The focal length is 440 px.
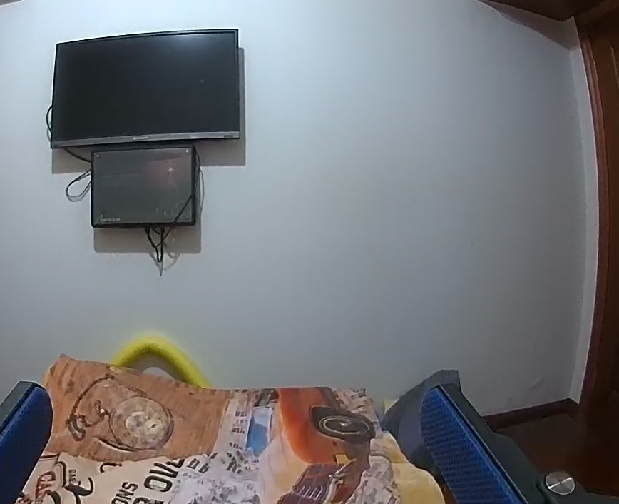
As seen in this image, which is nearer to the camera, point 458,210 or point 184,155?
point 184,155

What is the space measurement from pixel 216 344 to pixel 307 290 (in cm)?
40.7

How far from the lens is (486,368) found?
73.53 inches

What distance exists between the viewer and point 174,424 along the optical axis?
80.0cm

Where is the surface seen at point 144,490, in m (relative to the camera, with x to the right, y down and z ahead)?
(-0.222, 0.340, 0.528)

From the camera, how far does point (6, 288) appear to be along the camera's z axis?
4.821 feet

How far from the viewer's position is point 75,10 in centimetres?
145.3

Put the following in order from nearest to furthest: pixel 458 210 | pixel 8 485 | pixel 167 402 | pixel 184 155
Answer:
pixel 8 485 < pixel 167 402 < pixel 184 155 < pixel 458 210

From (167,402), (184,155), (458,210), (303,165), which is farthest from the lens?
(458,210)

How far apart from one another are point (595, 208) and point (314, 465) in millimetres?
1903

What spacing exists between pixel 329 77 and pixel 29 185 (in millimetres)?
1269

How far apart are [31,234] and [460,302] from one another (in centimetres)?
179.1

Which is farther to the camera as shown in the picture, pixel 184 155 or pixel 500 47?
pixel 500 47

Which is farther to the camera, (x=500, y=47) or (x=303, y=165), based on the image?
(x=500, y=47)

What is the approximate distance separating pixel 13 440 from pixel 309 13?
185.6 cm

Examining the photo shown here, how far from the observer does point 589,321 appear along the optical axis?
189.7 cm

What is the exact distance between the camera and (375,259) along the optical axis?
172.7 cm

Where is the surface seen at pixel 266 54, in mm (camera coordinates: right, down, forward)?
(-146, -775, 1608)

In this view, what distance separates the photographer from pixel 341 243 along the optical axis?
169.8 cm

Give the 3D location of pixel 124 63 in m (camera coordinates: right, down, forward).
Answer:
(-0.669, -0.720, 1.447)

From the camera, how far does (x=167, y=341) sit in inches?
63.09

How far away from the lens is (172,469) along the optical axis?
58.6 centimetres

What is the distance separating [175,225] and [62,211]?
47.0 cm
